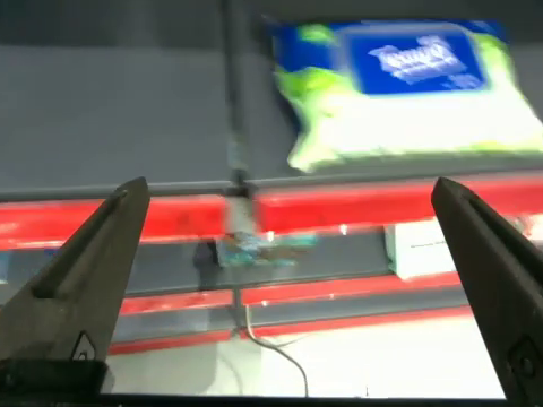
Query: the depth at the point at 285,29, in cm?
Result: 29
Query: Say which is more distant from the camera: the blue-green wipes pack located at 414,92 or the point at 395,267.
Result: point at 395,267
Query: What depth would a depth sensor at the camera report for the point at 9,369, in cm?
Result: 6
